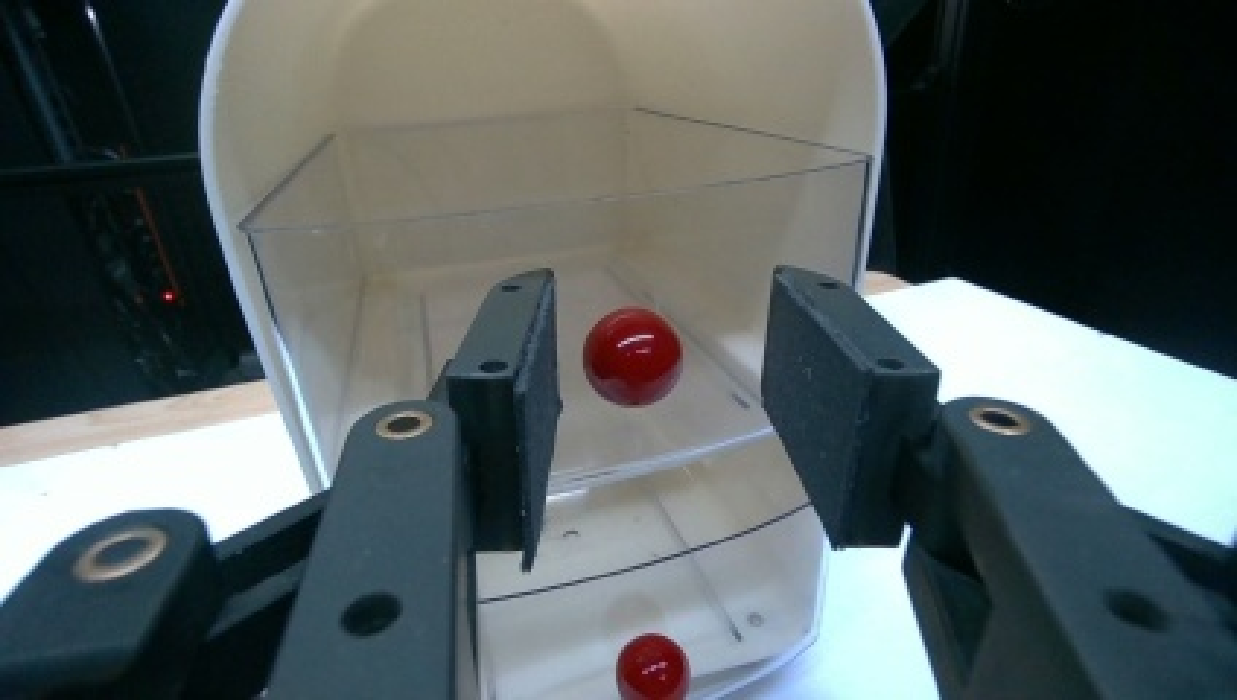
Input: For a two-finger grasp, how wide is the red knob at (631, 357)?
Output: 1.5 cm.
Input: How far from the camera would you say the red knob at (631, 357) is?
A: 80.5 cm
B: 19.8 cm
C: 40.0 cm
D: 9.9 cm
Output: D
